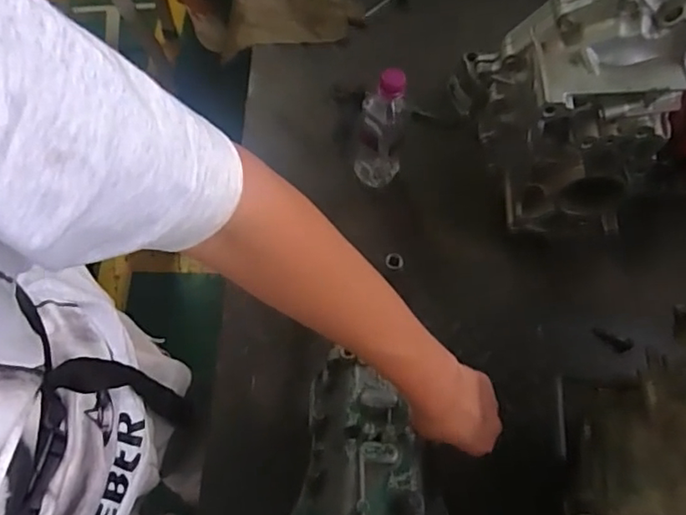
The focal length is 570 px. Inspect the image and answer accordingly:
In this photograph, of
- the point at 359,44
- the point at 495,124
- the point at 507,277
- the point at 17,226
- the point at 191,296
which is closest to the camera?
the point at 17,226

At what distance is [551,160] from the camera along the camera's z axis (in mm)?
688

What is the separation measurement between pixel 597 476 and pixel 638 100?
376 millimetres

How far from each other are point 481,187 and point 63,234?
74.5 centimetres

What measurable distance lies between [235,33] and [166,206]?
854 millimetres

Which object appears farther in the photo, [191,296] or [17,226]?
[191,296]

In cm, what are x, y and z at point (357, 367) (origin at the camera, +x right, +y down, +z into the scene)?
(1.4, 10.7, 55.8)

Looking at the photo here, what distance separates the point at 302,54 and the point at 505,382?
0.626 meters

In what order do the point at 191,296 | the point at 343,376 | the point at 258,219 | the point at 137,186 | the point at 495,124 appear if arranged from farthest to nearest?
the point at 191,296 → the point at 495,124 → the point at 343,376 → the point at 258,219 → the point at 137,186

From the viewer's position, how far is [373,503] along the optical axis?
18.83 inches

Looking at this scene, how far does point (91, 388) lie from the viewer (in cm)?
42.3

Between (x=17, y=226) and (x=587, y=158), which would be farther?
(x=587, y=158)

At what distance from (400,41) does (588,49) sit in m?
0.464

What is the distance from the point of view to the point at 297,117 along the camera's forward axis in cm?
90.4

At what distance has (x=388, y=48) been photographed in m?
0.987

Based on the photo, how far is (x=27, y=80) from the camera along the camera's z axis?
0.193 m

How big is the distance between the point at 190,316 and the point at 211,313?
6.0 cm

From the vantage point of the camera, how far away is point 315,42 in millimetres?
987

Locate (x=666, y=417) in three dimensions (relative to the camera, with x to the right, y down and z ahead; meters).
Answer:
(0.266, 0.132, 0.470)

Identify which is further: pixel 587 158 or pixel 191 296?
pixel 191 296

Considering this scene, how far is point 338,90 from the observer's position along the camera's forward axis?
0.934 m

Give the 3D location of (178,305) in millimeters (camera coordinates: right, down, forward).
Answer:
(-470, 137, 1634)

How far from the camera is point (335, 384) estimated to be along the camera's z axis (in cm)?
57.9
